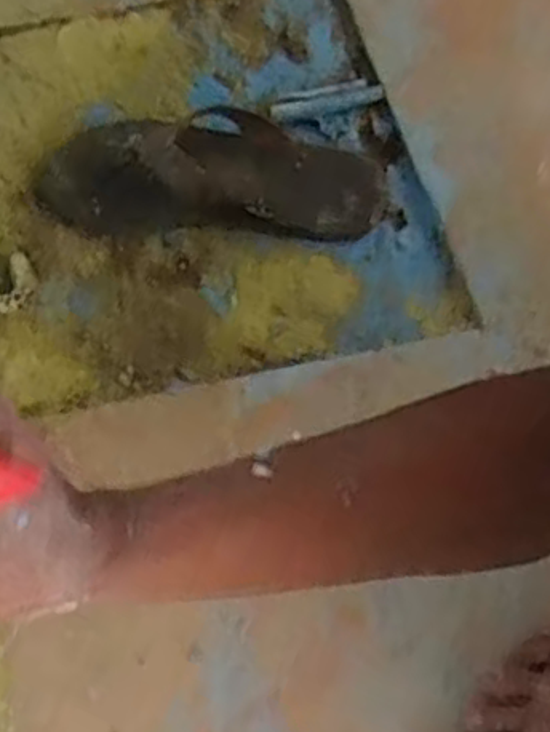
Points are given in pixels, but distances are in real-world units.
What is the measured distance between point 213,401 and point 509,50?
475 mm

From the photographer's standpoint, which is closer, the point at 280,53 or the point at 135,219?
the point at 135,219

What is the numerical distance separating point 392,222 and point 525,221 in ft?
0.341

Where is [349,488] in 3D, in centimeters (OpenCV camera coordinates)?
(3.0, 5.2, 38.3)

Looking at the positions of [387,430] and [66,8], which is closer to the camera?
[387,430]

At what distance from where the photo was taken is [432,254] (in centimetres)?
74.8

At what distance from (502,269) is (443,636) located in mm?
296

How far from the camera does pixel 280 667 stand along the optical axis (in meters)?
0.583

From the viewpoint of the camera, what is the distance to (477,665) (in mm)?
601

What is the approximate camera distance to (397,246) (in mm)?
757

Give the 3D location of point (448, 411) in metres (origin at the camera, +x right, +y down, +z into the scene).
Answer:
(0.071, 0.019, 0.388)

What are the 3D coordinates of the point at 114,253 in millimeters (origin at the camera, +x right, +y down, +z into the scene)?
(-138, -96, 751)

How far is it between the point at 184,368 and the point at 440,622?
26.4cm

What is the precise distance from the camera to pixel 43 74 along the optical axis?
2.706 ft

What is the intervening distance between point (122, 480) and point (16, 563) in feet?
1.084

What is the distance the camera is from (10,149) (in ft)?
2.534

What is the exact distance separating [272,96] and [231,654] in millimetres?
500

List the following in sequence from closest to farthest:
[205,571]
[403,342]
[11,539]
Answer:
[11,539], [205,571], [403,342]

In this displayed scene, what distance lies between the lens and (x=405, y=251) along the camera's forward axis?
755mm

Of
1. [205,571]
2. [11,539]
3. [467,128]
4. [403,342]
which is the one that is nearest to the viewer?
[11,539]

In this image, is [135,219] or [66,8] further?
[66,8]

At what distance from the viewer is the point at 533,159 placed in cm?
77.7

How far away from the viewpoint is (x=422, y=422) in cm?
39.4
